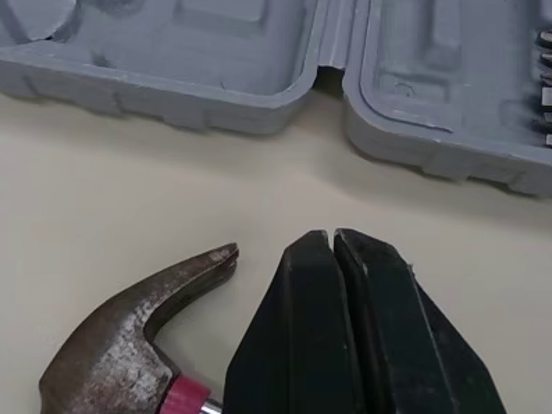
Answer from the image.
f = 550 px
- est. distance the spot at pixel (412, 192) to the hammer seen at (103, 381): 0.092 m
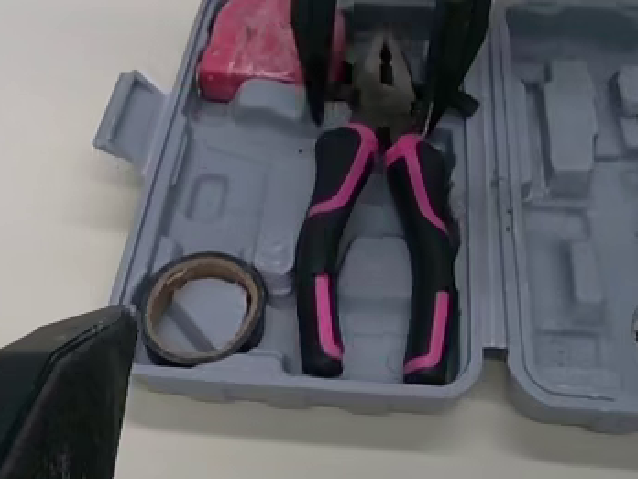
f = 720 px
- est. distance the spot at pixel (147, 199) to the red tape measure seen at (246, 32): 0.090 m
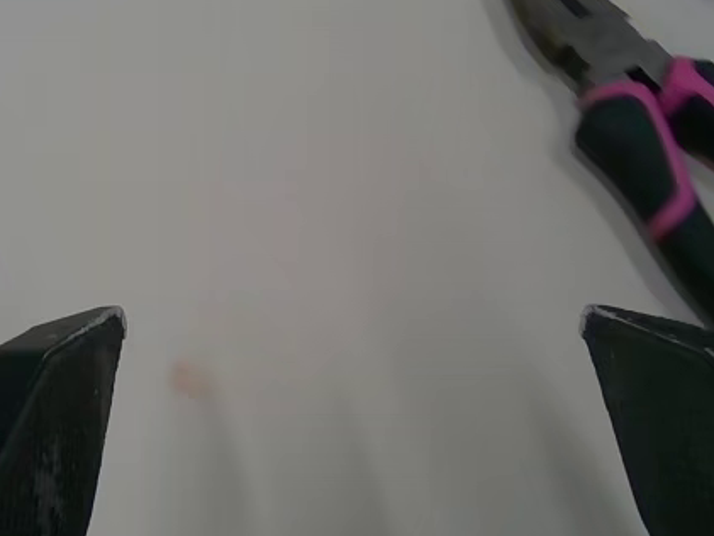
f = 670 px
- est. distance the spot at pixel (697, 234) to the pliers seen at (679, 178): 0.015 m
